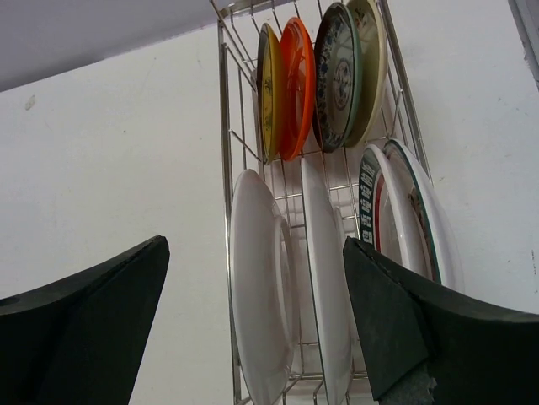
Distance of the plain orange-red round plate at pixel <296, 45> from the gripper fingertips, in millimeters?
Estimated at 268 mm.
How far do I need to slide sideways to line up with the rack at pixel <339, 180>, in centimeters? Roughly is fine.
9 cm right or so.
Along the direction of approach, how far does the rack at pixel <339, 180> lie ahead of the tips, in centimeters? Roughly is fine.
The rack at pixel <339, 180> is 21 cm ahead.
